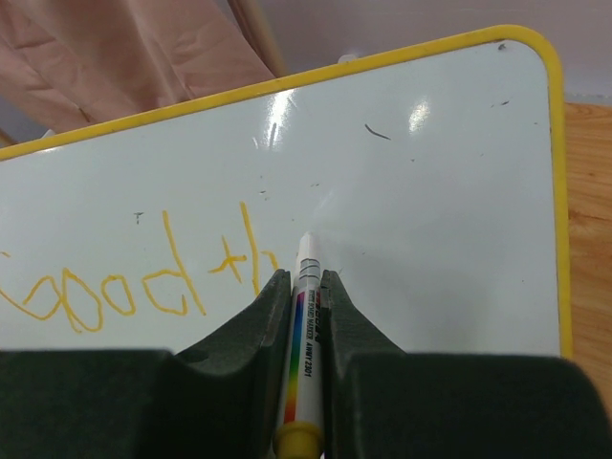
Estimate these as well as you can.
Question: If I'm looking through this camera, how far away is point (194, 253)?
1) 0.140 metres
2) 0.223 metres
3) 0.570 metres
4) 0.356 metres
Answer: 2) 0.223 metres

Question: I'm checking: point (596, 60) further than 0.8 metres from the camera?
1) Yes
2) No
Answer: 2) No

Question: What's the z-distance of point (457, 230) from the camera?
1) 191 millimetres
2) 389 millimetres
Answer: 1) 191 millimetres

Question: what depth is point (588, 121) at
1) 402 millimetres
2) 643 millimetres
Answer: 1) 402 millimetres

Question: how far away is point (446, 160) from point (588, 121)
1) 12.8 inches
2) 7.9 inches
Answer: 1) 12.8 inches

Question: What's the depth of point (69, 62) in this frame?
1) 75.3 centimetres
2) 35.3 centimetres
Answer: 2) 35.3 centimetres

